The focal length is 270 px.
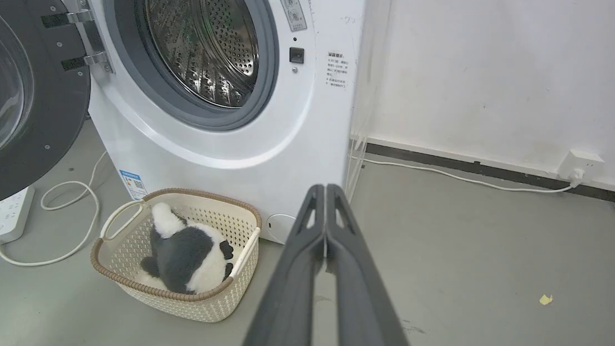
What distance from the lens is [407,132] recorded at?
96.2 centimetres

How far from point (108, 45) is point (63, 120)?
167 millimetres

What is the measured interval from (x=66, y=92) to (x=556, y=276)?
1158mm

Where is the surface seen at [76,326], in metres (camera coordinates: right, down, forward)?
(-0.474, 0.315, 0.549)

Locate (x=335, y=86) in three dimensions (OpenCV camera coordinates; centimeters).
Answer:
(4.0, -12.7, 39.9)

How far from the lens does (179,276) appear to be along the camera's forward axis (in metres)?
0.537

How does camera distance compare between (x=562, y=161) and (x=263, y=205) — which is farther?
(x=562, y=161)

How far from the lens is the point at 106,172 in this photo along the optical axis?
963 millimetres

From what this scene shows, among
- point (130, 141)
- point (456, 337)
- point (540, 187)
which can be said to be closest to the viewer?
point (456, 337)

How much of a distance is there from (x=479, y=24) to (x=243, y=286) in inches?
34.96

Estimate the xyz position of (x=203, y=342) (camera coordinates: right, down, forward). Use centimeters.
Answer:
(-20.5, 33.3, 53.2)

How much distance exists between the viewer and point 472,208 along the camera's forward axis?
0.833 meters

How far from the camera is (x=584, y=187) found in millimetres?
863

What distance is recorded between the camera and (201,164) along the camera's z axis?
1.980 ft

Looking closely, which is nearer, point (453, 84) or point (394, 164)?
point (453, 84)

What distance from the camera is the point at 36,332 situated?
0.538 meters

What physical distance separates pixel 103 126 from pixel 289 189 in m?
0.471

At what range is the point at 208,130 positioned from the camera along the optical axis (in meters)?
0.569

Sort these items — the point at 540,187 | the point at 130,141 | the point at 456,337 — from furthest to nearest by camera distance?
the point at 540,187
the point at 130,141
the point at 456,337

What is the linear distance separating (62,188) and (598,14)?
63.53 inches

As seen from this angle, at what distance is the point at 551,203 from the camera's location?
84.7 cm

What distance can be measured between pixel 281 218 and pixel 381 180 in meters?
0.461

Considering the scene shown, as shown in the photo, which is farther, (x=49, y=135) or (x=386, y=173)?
(x=386, y=173)
